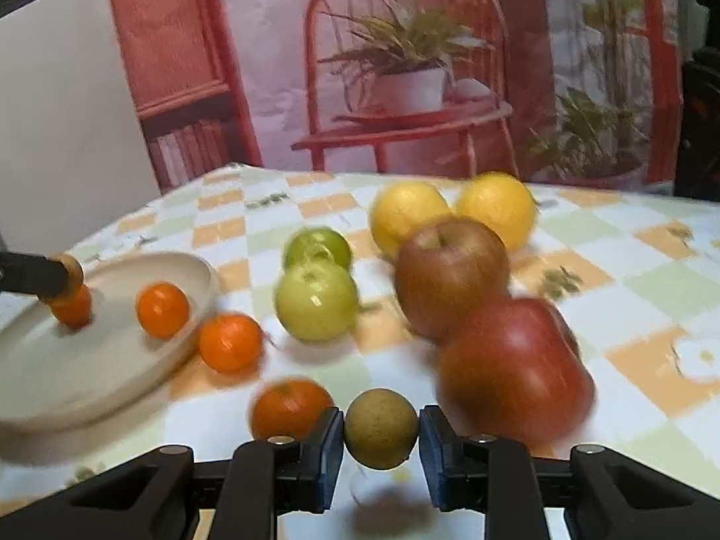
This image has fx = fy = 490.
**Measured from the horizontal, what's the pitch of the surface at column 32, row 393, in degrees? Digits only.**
7

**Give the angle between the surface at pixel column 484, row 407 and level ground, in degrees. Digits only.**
69

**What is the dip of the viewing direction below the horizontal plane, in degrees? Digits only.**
27

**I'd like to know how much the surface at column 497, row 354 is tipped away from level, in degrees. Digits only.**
32

